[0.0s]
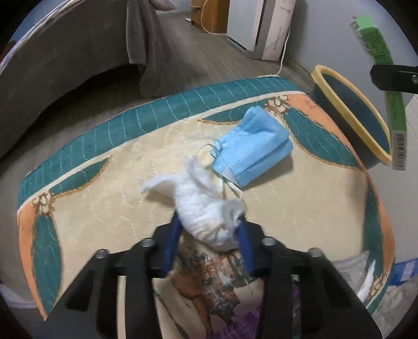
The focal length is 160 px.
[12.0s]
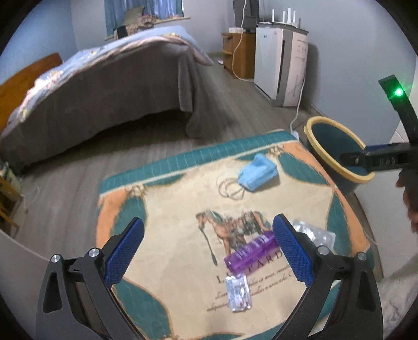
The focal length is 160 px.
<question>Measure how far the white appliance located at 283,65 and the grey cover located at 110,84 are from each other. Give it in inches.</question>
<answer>38.6 inches</answer>
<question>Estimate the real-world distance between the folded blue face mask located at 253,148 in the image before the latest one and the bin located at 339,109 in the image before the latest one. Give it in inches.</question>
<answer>6.8 inches</answer>
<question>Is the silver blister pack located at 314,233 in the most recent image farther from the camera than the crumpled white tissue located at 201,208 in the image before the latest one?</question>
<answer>yes</answer>
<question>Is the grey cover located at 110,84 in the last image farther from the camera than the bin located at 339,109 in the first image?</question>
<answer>yes</answer>
